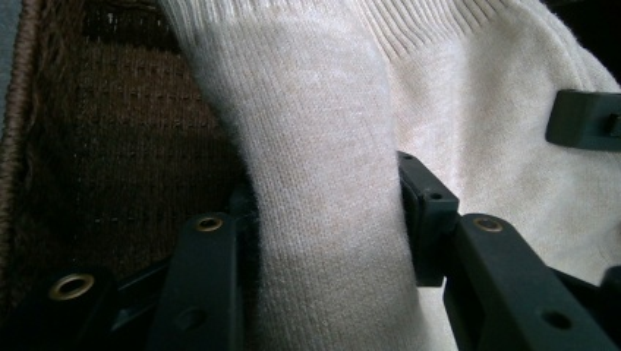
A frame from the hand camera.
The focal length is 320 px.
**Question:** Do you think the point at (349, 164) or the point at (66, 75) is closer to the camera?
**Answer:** the point at (349, 164)

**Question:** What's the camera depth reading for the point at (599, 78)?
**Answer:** approximately 138 millimetres

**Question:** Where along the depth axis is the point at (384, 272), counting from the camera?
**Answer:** approximately 76 millimetres

